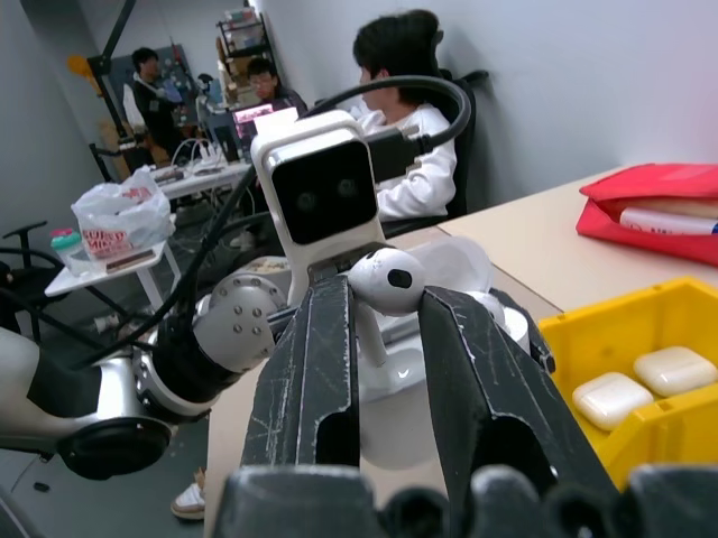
can see the yellow bin - True.
range to the spot at pixel 465,393 - 6.6 cm.
distance from camera to the spot at pixel 659,336 - 36.7 cm.
